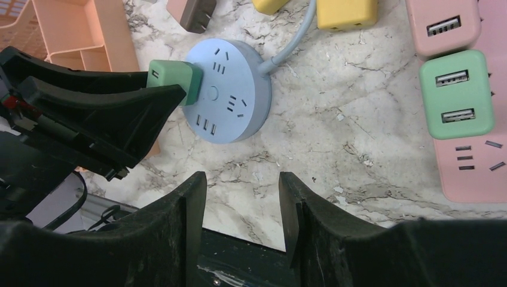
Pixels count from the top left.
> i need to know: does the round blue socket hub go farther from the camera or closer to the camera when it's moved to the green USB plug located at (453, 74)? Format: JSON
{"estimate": "closer"}
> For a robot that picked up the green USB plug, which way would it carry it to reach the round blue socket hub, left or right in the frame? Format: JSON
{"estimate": "left"}
